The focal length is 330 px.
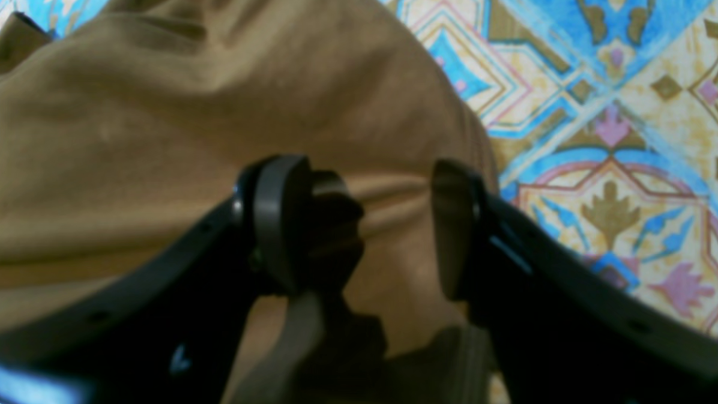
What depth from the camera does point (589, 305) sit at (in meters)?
0.054

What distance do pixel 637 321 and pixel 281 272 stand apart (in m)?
0.075

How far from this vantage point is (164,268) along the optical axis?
0.221 ft

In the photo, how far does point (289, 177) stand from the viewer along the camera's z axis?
87mm

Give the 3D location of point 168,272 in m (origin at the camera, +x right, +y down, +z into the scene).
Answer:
(-0.037, 0.014, 0.065)

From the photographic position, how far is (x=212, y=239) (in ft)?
0.247

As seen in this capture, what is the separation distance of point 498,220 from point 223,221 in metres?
0.068

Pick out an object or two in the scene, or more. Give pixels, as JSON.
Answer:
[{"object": "tiled counter", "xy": [612, 135]}, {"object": "t-shirt", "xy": [161, 105]}]

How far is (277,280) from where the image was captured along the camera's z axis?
0.300ft

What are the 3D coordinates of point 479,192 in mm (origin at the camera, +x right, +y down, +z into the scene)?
(30, -2, 81)

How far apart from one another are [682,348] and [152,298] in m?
0.084

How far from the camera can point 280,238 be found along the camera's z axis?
83 millimetres

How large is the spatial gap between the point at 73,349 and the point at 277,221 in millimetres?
44

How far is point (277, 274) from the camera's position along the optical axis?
0.089 metres

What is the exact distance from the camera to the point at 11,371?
0.142ft
